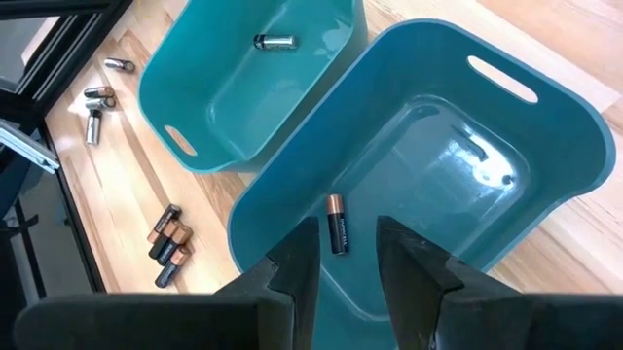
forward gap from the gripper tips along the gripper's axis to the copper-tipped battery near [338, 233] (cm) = 13.3
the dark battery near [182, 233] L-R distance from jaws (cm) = 15.3 left
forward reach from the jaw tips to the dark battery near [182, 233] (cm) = 20.0
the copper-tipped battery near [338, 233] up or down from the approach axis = down
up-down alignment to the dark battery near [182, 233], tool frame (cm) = 11.8 down
